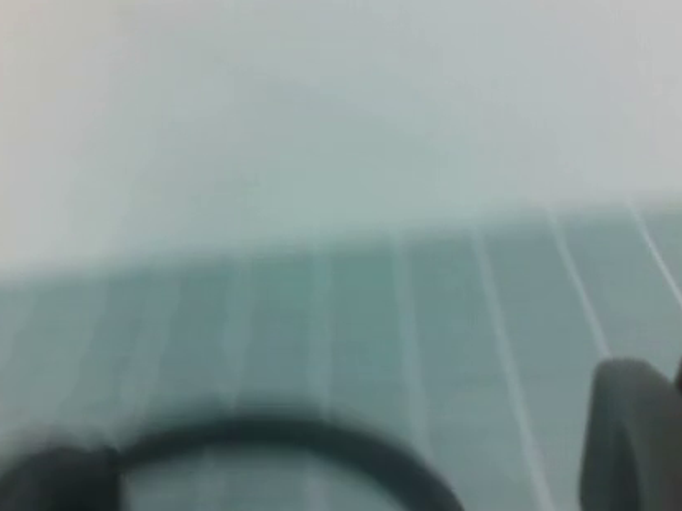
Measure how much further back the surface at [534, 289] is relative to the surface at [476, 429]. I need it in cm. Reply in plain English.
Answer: Just about 7 cm.
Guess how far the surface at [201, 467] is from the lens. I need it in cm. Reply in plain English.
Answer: That's 38 cm.
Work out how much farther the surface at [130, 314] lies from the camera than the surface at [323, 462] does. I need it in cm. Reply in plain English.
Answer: The surface at [130, 314] sits 9 cm further back.
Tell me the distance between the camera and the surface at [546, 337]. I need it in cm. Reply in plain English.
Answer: The camera is 43 cm from the surface at [546, 337].
